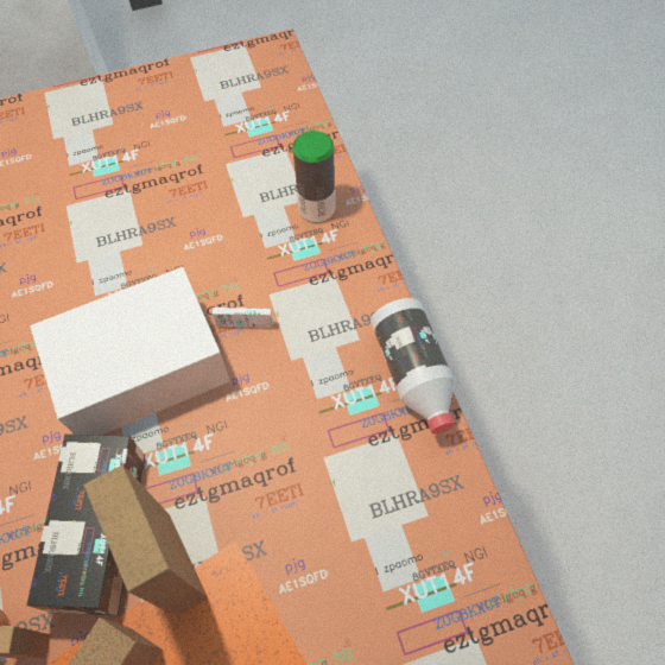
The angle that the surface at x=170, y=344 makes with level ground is 0 degrees.
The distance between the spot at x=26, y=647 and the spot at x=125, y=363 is 12.0 in.
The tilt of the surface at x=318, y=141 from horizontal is 0 degrees.
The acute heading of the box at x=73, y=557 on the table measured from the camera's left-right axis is 88 degrees.
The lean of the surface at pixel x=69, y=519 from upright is 90 degrees.
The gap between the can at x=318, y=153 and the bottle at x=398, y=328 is 7.4 in.
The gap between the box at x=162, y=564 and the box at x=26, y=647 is 4.9 in.
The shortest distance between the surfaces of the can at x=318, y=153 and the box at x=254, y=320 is 6.5 in.
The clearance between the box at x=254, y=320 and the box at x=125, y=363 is 0.5 in.
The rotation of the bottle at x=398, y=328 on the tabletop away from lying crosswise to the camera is 72 degrees.
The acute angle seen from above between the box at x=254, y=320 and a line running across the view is 2 degrees.
